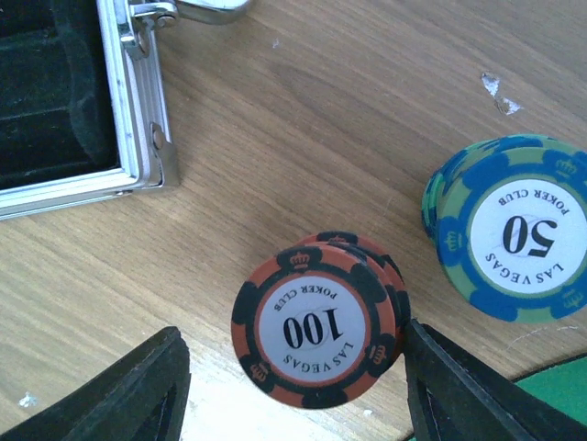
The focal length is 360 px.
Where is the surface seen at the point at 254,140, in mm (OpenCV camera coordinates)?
(-14, -29, 127)

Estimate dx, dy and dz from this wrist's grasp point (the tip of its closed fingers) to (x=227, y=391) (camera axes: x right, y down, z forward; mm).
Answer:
(-25, 28, 33)

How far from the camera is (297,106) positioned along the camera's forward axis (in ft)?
0.412

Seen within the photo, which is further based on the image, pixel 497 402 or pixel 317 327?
pixel 317 327

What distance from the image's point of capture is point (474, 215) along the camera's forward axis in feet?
0.263

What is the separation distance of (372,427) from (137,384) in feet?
0.299

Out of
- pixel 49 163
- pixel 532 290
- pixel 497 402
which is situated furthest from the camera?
pixel 49 163

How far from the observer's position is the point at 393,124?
0.406 ft

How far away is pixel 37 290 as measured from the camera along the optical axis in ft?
0.433

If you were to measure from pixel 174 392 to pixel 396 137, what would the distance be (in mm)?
103

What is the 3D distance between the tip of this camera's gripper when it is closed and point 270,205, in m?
0.051

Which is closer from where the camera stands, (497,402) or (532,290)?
(497,402)

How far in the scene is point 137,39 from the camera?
0.327ft

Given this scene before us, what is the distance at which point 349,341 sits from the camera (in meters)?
0.085

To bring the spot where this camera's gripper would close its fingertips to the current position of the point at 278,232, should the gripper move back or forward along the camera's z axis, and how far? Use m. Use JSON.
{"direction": "forward", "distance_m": 0.031}

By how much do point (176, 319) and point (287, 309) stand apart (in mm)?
61

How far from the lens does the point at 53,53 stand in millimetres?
112

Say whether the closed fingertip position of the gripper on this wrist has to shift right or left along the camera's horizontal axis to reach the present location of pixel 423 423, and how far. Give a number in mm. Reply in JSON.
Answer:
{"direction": "right", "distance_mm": 31}

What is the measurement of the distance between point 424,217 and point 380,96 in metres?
0.044

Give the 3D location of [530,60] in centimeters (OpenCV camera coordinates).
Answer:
(8.0, -5.5, 12.1)

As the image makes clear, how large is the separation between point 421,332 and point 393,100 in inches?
3.06

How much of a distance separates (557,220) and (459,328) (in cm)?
5.9

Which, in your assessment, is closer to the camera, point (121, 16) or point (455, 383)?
point (455, 383)

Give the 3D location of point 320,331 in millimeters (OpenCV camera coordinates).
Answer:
(6, 26, 86)

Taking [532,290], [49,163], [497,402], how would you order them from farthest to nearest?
[49,163]
[532,290]
[497,402]

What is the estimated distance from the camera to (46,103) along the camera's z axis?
12.2 cm

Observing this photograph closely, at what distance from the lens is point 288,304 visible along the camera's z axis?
8.7cm
